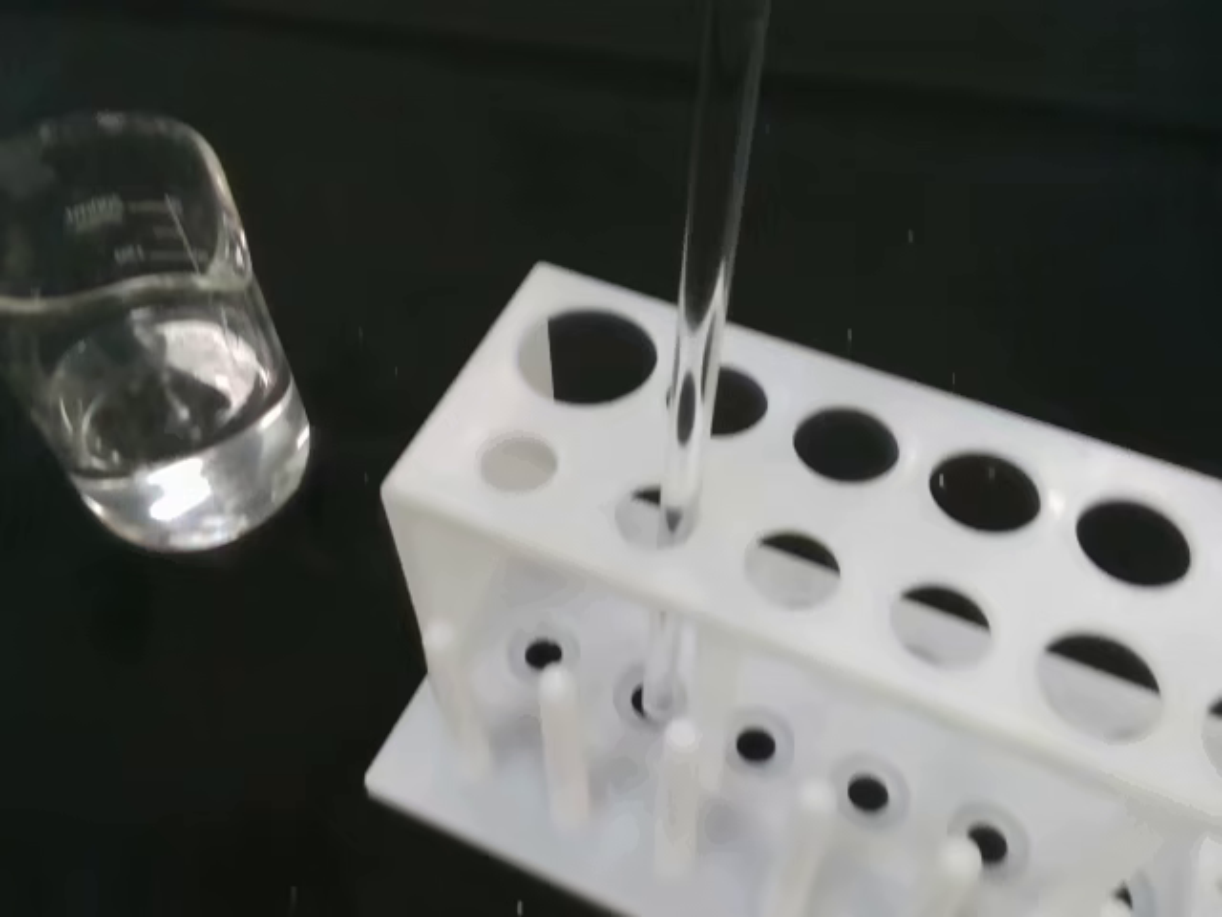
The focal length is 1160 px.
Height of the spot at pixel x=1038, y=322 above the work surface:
0 mm
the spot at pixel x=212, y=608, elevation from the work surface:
0 mm
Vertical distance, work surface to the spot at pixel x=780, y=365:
87 mm
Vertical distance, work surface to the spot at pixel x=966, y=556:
88 mm
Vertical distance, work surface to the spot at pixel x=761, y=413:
82 mm
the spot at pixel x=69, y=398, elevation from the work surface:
62 mm
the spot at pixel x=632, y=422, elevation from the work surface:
88 mm
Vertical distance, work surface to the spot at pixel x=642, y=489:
87 mm
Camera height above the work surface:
278 mm
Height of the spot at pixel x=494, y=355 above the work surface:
87 mm
